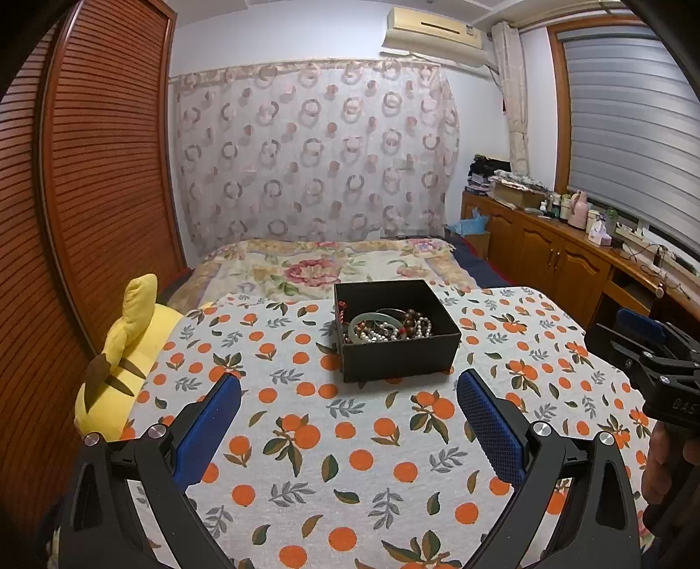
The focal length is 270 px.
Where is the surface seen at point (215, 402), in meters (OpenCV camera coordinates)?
(-0.049, 0.038, 0.084)

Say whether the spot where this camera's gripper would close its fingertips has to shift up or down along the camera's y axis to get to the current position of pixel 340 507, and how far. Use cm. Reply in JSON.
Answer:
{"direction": "down", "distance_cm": 13.1}

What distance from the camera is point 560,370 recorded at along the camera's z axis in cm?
27.8

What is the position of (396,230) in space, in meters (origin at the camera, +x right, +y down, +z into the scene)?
(0.399, -0.571, 2.219)

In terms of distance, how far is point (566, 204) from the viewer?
130.0cm

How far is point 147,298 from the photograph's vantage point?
452 mm

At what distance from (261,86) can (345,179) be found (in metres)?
1.037

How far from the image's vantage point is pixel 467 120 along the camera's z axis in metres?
1.785

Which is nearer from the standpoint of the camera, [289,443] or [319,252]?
[289,443]

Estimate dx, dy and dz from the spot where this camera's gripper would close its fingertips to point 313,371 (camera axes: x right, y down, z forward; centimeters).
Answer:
(-4.1, 5.0, 17.1)

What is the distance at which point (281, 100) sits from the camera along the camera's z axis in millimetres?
1576

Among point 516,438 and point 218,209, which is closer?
point 516,438

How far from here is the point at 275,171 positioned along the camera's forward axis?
1.849 metres

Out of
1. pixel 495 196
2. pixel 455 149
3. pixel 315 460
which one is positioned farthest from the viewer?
pixel 455 149

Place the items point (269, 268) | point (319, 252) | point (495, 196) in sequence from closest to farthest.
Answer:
point (269, 268)
point (319, 252)
point (495, 196)

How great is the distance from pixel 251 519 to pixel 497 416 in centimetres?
20.0

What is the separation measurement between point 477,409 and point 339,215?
84.27 inches

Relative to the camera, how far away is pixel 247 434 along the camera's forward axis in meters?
0.222

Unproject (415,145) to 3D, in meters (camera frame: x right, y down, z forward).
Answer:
(0.529, -1.217, 1.864)

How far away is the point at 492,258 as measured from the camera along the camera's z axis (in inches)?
71.58

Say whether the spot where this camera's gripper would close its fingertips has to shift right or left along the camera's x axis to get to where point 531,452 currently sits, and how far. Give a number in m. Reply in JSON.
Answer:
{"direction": "right", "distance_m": 0.052}

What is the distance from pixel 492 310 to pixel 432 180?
1.932 metres

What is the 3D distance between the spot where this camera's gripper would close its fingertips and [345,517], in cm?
13.8

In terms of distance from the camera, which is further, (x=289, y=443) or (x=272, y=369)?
(x=272, y=369)

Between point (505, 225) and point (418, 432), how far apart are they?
6.107 ft

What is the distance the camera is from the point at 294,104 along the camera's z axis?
5.282ft

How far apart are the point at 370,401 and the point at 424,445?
7.4cm
